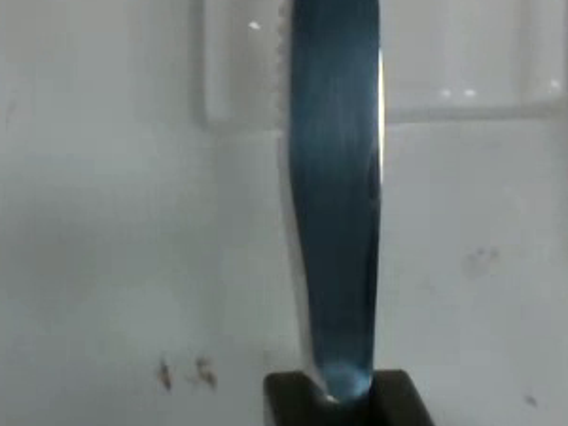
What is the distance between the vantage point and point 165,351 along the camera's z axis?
0.851 feet

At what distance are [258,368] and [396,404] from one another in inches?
3.20

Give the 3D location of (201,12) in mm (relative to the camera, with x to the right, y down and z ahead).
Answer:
(-19, -45, 264)

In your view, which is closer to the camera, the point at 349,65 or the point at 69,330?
the point at 349,65

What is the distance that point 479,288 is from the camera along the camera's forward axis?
0.251 metres

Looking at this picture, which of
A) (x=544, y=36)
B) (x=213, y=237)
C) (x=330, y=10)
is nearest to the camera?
(x=330, y=10)

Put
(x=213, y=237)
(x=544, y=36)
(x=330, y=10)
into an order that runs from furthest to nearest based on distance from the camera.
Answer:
(x=213, y=237) > (x=544, y=36) > (x=330, y=10)

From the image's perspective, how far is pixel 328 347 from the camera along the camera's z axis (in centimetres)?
18.7

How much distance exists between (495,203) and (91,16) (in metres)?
0.101

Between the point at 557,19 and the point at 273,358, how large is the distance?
0.091 meters

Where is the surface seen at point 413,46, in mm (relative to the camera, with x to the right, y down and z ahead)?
(26, -33, 240)

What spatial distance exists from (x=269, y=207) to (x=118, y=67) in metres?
0.048

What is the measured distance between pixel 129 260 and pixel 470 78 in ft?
0.278

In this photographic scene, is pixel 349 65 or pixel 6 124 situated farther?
pixel 6 124

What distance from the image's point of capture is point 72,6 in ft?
0.881

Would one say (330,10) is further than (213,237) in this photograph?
No

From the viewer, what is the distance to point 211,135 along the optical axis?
0.859 ft

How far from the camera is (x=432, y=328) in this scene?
25.1 cm

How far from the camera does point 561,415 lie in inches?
9.71

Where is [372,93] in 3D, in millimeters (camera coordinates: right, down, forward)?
(13, -18, 179)

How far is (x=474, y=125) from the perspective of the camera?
9.96 inches

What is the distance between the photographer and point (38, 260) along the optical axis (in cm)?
26.5
